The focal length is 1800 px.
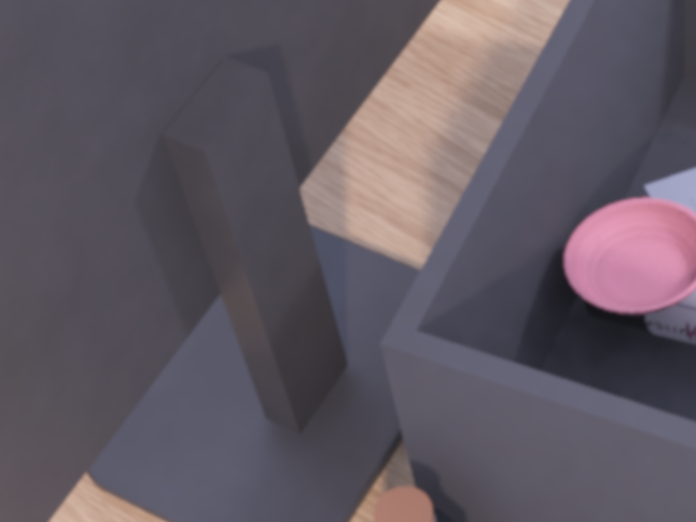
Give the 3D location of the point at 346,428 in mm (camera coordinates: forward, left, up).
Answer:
(1080, 1, -101)

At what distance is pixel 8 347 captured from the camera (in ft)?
2.735

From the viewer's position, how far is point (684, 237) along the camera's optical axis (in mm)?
1022

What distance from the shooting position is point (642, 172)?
1.168 m

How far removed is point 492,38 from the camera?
1.260 metres

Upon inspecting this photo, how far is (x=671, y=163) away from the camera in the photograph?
3.835 feet

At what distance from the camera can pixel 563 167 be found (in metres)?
1.007

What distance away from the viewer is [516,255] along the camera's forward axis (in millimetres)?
974

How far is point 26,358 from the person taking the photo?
849mm

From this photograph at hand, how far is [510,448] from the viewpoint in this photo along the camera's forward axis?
2.904 feet

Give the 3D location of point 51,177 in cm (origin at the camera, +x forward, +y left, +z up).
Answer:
(81.4, 13.1, 3.7)
